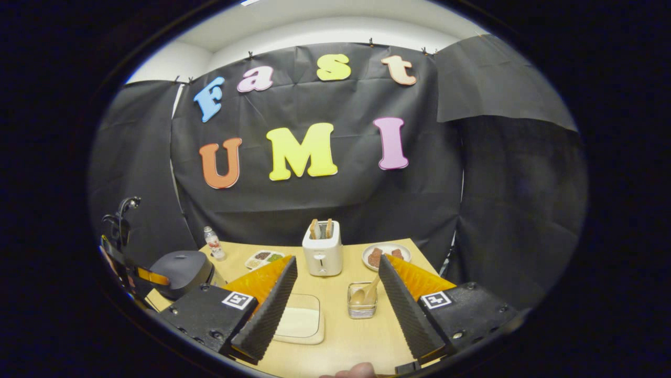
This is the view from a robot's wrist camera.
Prompt: what depth is the toaster located at (x=322, y=251) at
Round it.
Response: ~52cm

Prompt: dist the chopstick holder located at (x=361, y=302) to the toaster located at (x=322, y=251)? Round it.
Response: ~23cm

Prompt: Quick one: the chopstick holder located at (x=361, y=302) nearer the lens than the spot at pixel (x=442, y=226)? Return a boolean.
Response: true

Prompt: Depth to the spot at pixel (x=273, y=274), please. Round it.
Response: ~10cm

Prompt: Tell me how far into the scene the spot at pixel (x=321, y=274) sits, measured from the camera. Round it.
Response: ~54cm

Prompt: Guess how far the spot at pixel (x=456, y=266) is from the lens. Round it.
Response: ~81cm

Prompt: Estimate depth: the spot at pixel (x=264, y=217). Round it.
Response: ~87cm

Prompt: How far does the spot at pixel (x=379, y=214) lie from the point of view of this shot? Round it.
Response: ~89cm

